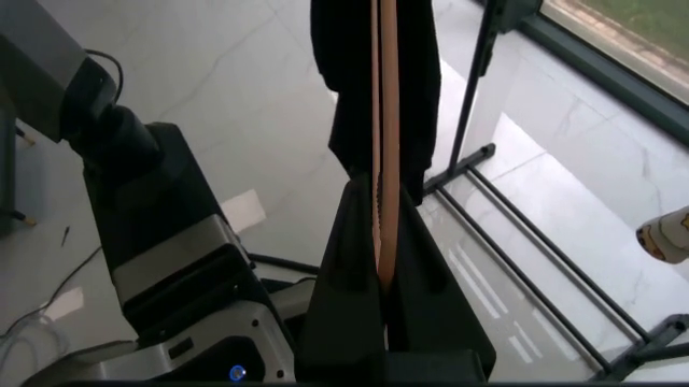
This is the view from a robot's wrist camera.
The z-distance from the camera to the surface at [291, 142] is 139.1 centimetres.
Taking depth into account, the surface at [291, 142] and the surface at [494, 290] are 89.6 centimetres apart.
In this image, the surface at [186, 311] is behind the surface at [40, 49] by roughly 7.4 centimetres.
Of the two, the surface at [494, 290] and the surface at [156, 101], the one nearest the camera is the surface at [494, 290].
